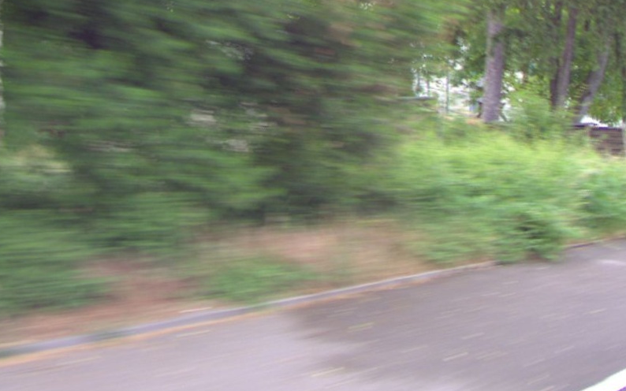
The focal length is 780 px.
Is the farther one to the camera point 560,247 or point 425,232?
point 560,247

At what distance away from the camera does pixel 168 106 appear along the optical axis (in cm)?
596

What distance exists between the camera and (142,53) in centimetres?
552

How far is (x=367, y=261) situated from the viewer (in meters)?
7.07

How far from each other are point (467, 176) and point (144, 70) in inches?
203

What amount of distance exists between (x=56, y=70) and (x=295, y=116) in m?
3.27

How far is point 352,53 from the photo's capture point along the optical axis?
7.16m

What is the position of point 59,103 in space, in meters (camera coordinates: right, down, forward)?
(-1.85, -0.64, 5.49)

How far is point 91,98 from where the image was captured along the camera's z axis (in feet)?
16.6

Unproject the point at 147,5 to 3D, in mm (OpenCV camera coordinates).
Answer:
(-1158, -1286, 5328)

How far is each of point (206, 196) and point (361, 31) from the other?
2076 mm

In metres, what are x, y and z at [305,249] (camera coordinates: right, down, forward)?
(-0.08, 0.43, 6.60)

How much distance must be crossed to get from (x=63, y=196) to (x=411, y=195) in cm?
469

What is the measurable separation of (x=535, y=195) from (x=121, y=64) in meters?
5.79

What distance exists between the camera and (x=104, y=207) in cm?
577

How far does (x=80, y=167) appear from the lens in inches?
221

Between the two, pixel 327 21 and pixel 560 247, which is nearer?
pixel 327 21

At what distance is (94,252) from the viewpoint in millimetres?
5629

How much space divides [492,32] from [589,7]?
9.45 feet

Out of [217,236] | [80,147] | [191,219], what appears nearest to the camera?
[80,147]

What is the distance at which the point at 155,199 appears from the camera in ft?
20.1

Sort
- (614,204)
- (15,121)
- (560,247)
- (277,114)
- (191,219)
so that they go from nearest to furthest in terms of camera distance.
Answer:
1. (15,121)
2. (191,219)
3. (277,114)
4. (560,247)
5. (614,204)

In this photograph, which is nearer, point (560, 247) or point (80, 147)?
point (80, 147)
